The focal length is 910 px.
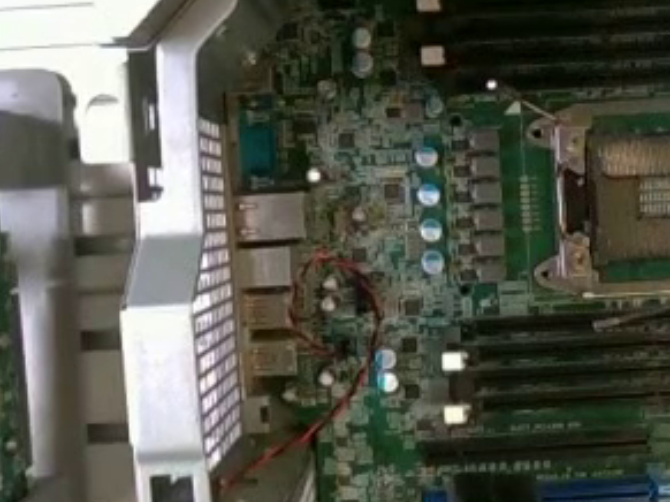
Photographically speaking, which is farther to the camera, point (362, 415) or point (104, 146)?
point (362, 415)

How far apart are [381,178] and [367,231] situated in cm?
2.2

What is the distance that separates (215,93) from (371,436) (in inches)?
6.38

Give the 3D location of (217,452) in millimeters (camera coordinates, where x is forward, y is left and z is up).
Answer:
(234, 29, -51)

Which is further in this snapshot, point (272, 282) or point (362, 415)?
point (362, 415)

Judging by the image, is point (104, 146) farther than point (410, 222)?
No

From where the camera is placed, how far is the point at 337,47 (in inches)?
14.14

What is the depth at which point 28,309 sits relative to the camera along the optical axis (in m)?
0.39

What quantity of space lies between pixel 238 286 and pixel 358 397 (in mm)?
68

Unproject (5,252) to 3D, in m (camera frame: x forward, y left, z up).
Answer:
(0.363, 0.127, 0.000)

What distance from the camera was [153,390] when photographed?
215 millimetres

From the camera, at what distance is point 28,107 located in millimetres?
387

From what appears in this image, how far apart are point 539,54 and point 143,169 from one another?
18.4cm

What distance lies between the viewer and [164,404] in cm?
21.5

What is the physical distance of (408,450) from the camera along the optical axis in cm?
36.3

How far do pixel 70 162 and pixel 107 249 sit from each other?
0.130ft

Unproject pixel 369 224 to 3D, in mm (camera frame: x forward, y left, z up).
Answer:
(360, -14, 11)

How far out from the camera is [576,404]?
0.35m

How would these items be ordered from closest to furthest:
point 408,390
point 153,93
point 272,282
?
point 153,93, point 272,282, point 408,390

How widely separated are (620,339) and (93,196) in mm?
225

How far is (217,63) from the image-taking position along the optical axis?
0.25m

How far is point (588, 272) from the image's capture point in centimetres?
35.1

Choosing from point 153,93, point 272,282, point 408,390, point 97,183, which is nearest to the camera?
point 153,93
